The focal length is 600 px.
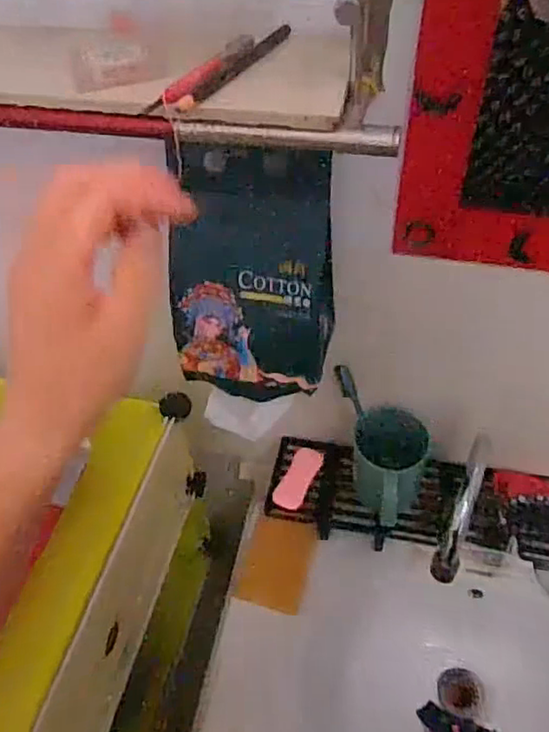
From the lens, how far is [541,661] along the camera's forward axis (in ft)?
2.39

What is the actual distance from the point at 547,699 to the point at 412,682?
149 millimetres

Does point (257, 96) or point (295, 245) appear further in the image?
point (295, 245)

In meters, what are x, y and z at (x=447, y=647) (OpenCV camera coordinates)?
(0.209, 0.338, 0.761)

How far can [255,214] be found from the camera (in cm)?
48.2

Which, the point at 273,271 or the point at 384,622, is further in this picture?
the point at 384,622

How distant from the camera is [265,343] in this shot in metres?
0.54

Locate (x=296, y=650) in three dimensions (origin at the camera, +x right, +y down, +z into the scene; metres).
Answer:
(0.025, 0.334, 0.746)

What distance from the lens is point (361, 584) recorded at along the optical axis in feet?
2.57

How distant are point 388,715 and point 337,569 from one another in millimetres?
166

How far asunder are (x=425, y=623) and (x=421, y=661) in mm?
42

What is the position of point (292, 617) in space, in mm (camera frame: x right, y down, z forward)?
(22, 302, 758)

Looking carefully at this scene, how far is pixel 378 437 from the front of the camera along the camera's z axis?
0.66 meters

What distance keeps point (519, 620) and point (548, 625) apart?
3.2 cm

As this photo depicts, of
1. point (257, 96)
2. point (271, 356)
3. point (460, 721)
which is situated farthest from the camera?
point (460, 721)

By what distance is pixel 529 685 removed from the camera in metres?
0.73

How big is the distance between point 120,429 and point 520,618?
523mm

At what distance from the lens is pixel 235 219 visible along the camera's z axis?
1.596 ft

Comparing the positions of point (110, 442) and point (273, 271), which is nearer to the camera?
point (273, 271)

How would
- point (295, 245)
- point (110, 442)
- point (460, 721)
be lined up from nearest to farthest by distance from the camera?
point (295, 245), point (110, 442), point (460, 721)

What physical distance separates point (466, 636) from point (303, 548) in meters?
0.22

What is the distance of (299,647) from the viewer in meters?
0.75

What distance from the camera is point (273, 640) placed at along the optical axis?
74.1cm
